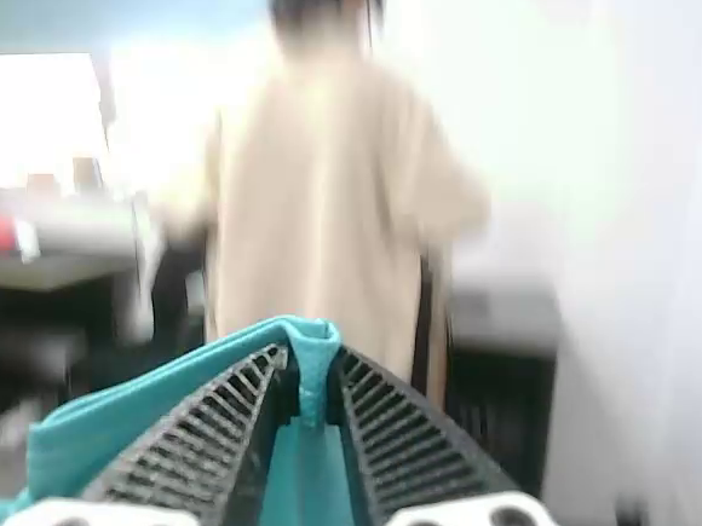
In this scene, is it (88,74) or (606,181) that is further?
(88,74)

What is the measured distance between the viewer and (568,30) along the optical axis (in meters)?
1.373

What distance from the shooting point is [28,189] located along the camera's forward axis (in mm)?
2102

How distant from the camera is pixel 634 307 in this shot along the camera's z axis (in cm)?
143.1

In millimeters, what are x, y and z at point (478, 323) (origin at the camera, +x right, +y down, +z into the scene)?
(343, 163, 1491)

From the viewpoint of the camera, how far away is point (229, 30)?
78.96 inches

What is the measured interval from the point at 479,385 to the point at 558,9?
3.237 feet

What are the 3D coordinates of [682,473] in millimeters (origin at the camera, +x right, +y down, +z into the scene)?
(759, 483, 1287)

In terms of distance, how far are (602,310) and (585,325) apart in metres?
0.063

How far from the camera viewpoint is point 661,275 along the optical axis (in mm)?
1382

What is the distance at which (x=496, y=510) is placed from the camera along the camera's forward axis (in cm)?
7.6

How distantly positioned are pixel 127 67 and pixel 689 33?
6.106 feet

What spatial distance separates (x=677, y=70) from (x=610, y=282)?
0.528 meters

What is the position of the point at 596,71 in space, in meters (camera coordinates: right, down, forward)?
(0.601, -0.470, 1.366)

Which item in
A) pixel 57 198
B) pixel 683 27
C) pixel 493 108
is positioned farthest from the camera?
pixel 57 198

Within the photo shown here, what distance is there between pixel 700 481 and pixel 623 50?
0.990m

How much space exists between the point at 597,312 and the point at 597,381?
19.2cm

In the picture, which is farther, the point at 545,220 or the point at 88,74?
the point at 88,74

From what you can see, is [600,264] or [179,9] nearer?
[600,264]

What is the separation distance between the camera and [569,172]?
4.751ft

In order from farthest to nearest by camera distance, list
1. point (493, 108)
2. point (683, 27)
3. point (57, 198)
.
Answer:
point (57, 198)
point (493, 108)
point (683, 27)

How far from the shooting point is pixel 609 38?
1.335 m

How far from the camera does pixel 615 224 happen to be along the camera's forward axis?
1418 mm
